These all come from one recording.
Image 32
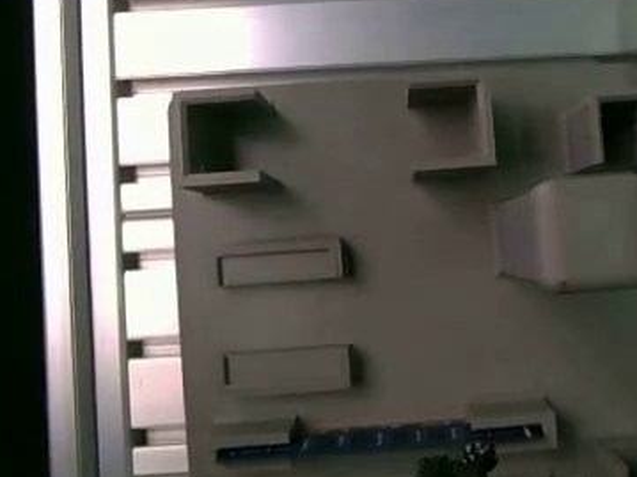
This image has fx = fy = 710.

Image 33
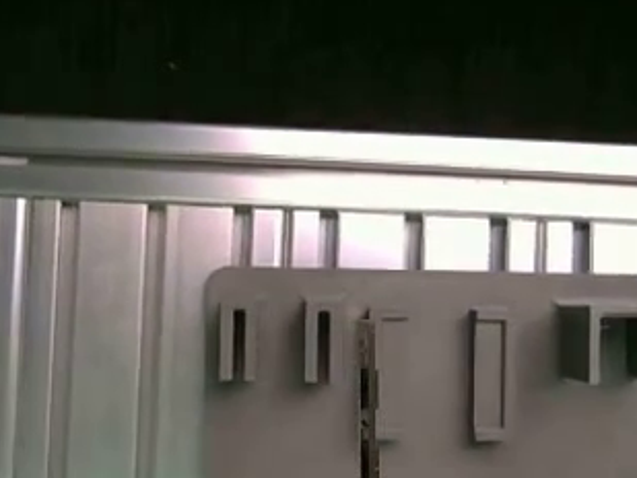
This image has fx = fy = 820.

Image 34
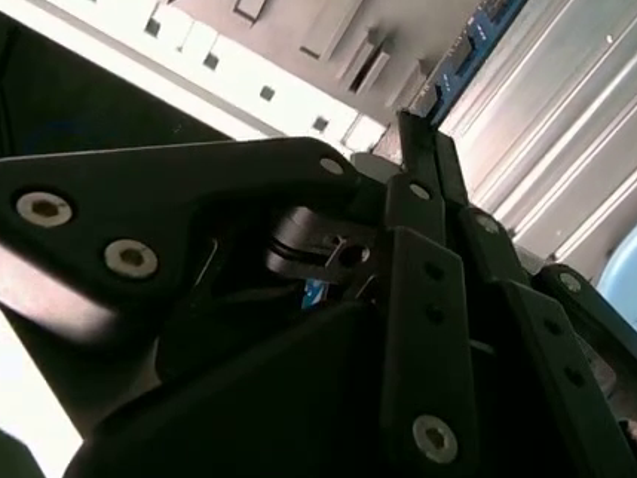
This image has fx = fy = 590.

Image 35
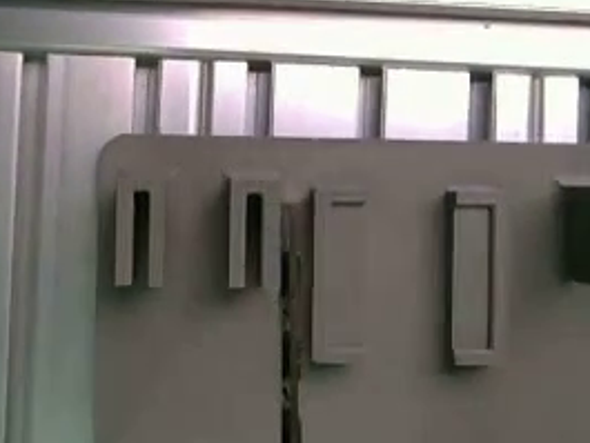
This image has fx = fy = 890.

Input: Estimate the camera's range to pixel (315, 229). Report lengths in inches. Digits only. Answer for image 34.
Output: 4.4
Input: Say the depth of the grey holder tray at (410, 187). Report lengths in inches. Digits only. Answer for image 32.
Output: 12.2
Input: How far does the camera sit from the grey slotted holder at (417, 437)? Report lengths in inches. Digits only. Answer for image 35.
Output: 12.3
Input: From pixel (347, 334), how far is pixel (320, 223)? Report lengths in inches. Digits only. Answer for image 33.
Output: 2.1
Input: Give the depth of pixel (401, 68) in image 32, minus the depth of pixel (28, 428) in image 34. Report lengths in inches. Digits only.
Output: 9.4
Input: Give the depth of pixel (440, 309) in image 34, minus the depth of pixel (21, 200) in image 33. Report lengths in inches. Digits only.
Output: -11.2
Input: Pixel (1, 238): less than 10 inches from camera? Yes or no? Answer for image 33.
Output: No.
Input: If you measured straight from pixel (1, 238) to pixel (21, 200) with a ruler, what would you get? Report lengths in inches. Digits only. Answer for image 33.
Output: 0.8
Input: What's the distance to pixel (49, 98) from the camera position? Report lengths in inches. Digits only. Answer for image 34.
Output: 50.1
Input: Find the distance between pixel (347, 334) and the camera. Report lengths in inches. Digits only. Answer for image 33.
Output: 14.4
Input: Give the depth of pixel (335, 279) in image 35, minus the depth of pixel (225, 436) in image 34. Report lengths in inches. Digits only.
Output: 9.2
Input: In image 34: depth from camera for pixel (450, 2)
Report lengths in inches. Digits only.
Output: 12.8
